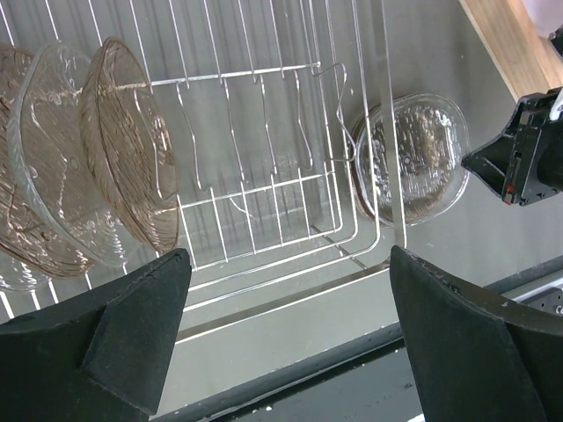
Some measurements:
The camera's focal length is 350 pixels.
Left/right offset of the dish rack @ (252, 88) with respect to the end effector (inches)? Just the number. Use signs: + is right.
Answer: -1.4
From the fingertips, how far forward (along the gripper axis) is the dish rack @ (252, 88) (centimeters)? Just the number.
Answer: 23.5
